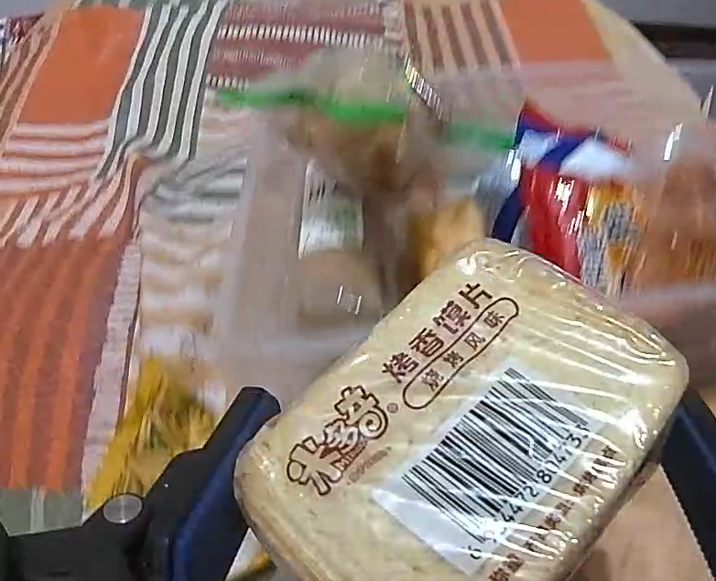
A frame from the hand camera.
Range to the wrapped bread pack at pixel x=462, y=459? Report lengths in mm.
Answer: 87
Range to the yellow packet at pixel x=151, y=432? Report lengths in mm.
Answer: 196
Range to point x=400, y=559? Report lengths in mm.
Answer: 79
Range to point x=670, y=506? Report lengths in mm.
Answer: 174
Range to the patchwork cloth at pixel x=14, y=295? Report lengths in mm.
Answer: 307
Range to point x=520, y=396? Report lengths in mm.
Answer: 91
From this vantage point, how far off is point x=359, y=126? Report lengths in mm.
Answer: 178
